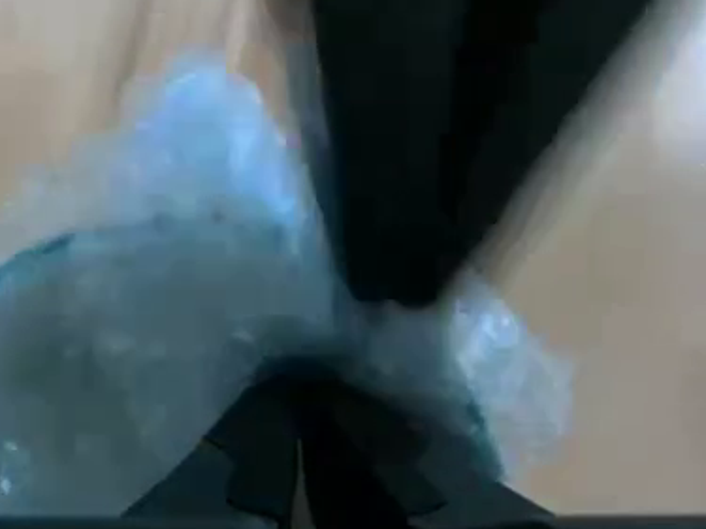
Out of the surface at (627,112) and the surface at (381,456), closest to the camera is the surface at (381,456).
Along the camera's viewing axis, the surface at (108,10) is 14.9cm out.
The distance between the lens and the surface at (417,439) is 7.7cm.
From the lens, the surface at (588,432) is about 16.9cm away.
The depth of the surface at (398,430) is 7.9cm.
